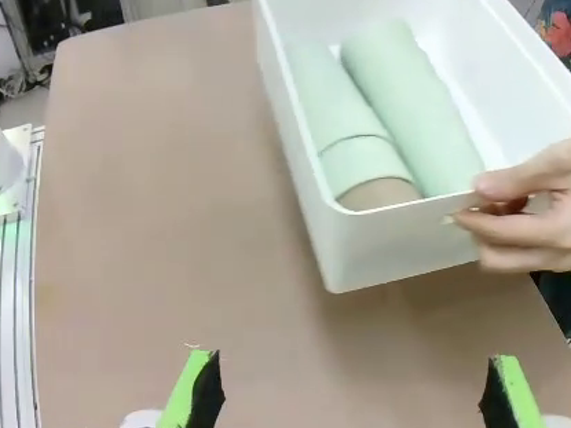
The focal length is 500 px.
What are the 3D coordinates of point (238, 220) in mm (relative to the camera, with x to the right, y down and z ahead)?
(-60, 9, 624)

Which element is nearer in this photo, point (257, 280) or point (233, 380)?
point (233, 380)

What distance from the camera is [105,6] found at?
8.259 feet

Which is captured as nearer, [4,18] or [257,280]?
[257,280]

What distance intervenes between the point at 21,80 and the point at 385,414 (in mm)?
2358

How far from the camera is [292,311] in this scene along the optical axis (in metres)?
0.545

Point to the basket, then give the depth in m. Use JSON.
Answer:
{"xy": [390, 253], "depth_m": 0.379}

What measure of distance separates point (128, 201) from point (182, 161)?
9.7cm

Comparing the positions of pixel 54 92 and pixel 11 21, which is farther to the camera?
pixel 11 21

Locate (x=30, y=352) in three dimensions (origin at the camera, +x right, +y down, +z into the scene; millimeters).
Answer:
(-390, 209, 661)

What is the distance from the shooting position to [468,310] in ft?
1.759

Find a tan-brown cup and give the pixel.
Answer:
(373, 191)

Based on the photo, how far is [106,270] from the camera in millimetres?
583

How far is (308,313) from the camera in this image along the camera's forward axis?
21.39 inches

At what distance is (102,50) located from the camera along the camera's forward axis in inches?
34.69

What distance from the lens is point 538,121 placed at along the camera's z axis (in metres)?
0.428

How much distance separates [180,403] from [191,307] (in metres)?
0.450

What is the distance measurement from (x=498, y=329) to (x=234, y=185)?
1.264 ft

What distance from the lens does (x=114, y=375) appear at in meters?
0.501
